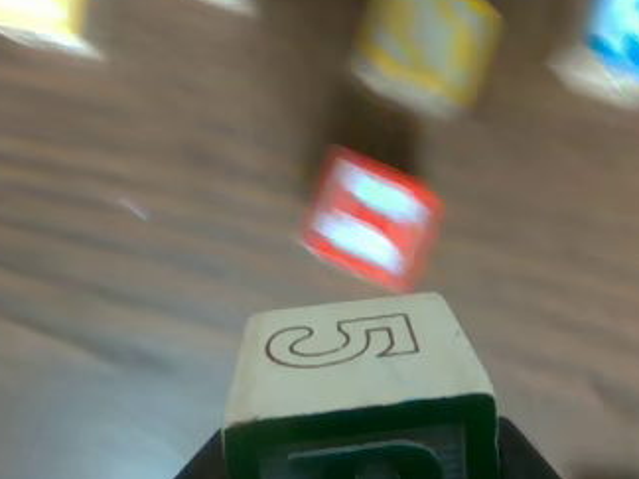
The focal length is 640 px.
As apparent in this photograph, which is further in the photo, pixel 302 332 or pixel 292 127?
pixel 292 127

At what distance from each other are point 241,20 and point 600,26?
110 mm

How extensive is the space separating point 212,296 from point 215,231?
21mm

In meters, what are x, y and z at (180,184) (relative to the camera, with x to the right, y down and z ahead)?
(-0.045, -0.018, 0.210)

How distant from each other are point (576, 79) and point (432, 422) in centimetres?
16.9

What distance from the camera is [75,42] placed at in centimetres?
19.3

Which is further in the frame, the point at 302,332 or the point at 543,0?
the point at 543,0

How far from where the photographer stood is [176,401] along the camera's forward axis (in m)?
0.21

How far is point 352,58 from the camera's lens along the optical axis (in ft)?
0.69

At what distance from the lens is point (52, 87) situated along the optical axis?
0.680ft

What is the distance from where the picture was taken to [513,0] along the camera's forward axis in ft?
0.69

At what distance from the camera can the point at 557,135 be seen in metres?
0.21

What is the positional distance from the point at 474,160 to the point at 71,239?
0.440 feet

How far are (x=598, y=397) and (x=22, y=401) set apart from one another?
7.63 inches

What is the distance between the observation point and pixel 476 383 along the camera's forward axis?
0.245 ft

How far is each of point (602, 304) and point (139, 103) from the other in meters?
0.17

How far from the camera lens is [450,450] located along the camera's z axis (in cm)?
7.3

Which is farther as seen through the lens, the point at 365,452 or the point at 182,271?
the point at 182,271

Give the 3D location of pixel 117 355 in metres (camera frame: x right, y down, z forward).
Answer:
(-0.066, 0.038, 0.213)

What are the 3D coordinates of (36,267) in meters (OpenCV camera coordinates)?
(-0.091, 0.009, 0.211)

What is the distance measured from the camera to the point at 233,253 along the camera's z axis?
0.21m
